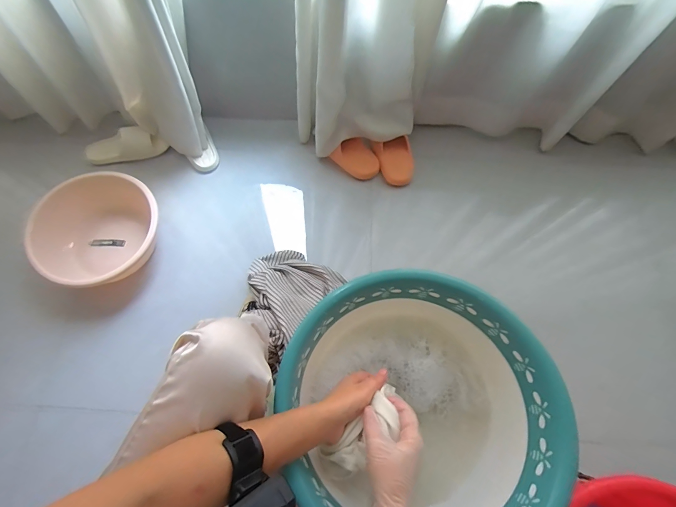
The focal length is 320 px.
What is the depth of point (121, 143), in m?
0.95
